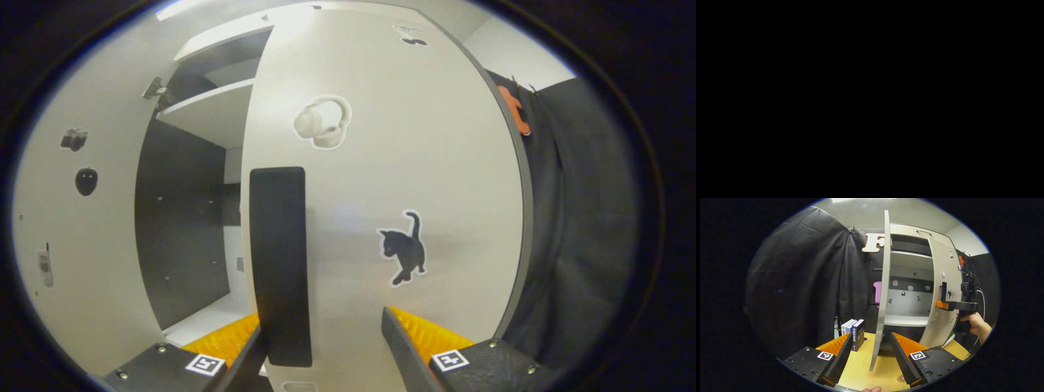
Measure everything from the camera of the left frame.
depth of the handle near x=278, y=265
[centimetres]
11.2 cm.
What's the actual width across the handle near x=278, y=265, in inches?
1.3 in.
